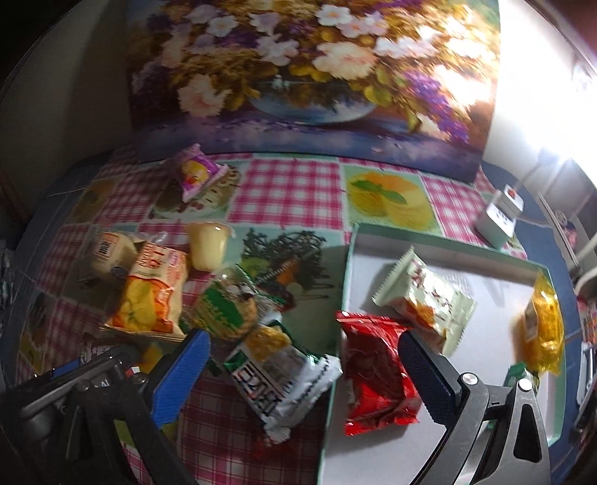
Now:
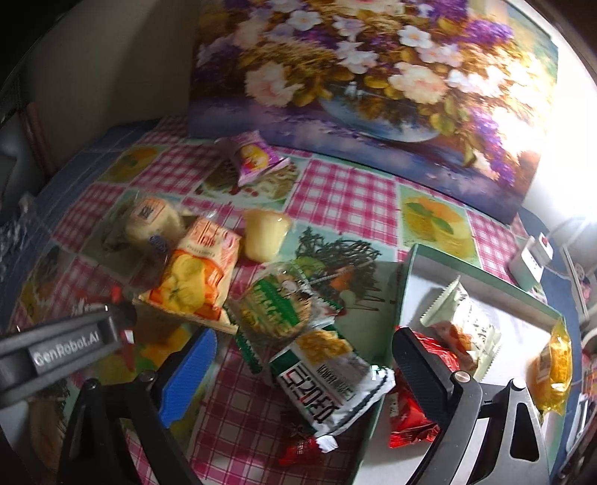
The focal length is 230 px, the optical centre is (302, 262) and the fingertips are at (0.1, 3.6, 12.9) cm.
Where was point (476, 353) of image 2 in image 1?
[440, 325]
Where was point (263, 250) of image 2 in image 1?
[206, 261]
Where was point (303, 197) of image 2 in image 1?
[245, 200]
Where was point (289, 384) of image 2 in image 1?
[240, 382]
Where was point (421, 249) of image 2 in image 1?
[364, 228]
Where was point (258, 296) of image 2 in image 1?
[206, 304]
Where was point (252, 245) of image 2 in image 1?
[196, 258]
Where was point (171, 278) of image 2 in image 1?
[126, 303]
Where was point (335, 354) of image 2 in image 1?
[276, 349]
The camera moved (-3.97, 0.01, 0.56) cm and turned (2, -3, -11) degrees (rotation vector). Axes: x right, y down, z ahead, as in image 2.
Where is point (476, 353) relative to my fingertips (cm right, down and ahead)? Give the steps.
In image 1: (440, 325)
Lens distortion: too large to triangulate
Estimated depth ≈ 14.2 cm
Right of the camera ≈ 14.8 cm
Down from the camera ≈ 7.7 cm
From the fingertips = (right, down, depth) - fingertips = (14.8, 7.7, 14.2) - (0.1, 3.6, 12.9) = (14.7, 4.1, 1.3) cm
If I closed now, would that point be between the fingertips? no
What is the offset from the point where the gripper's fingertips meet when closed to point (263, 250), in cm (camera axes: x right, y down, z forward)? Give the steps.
In image 1: (206, 261)
Lens distortion: too large to triangulate
Estimated depth ≈ 18.6 cm
Right of the camera = (x - centre x) * depth / focal length = (263 - 302) * 18.6 / 230 = -3.2 cm
Down from the camera = (y - centre y) * depth / focal length = (250 - 262) * 18.6 / 230 = -1.0 cm
From the fingertips = (right, down, depth) - fingertips = (-3.2, -1.0, 18.6) - (0.1, 3.6, 12.9) = (-3.3, -4.6, 5.7) cm
If I closed now, would that point be between the fingertips? no
